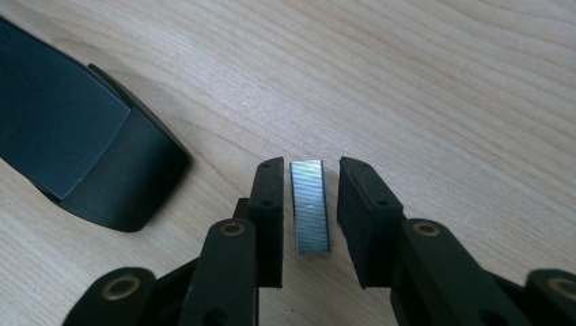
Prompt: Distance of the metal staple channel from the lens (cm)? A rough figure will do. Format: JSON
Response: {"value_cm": 10}

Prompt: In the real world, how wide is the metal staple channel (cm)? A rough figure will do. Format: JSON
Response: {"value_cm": 1}

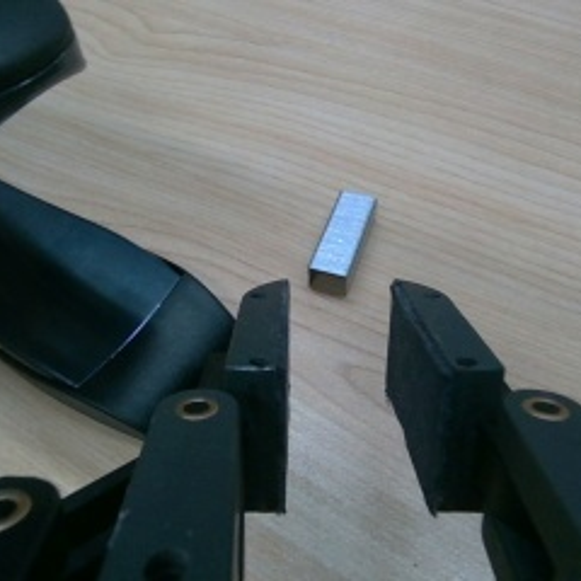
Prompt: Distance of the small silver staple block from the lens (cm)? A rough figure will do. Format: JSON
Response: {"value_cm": 16}

